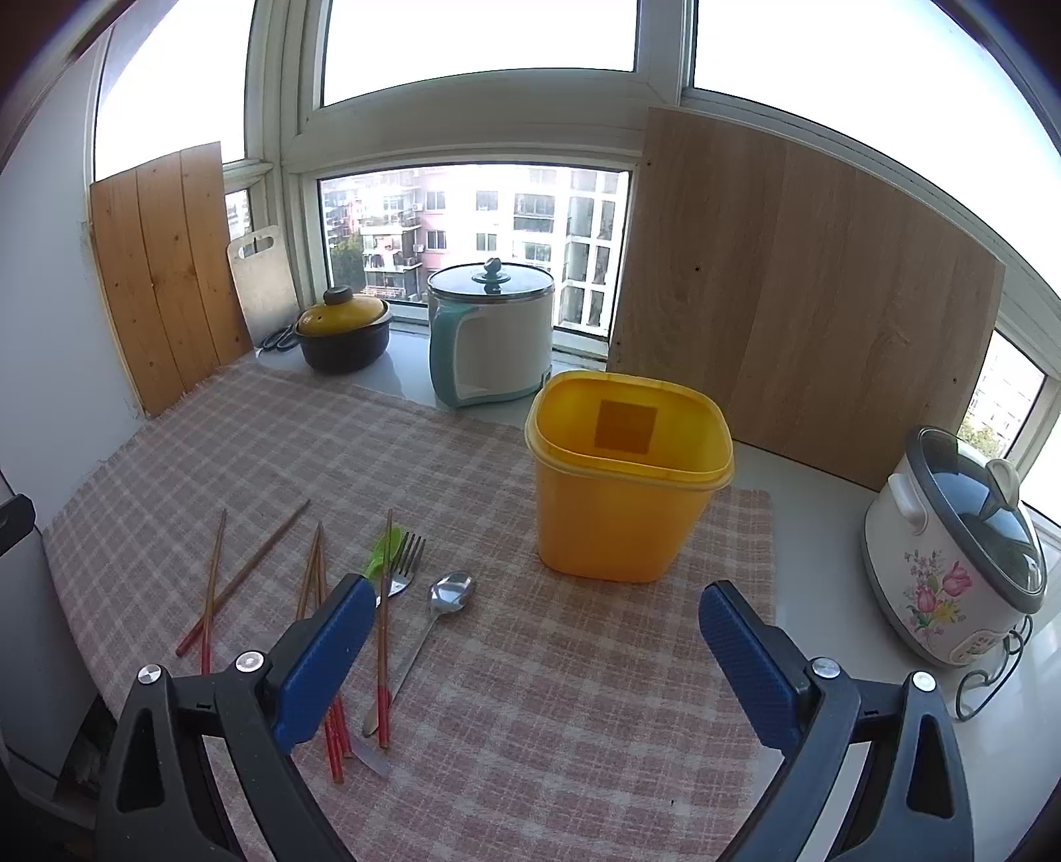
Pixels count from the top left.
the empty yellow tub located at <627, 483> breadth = 12 centimetres
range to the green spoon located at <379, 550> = 35 centimetres
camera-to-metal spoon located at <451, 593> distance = 32 centimetres
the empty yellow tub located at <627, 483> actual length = 17 centimetres
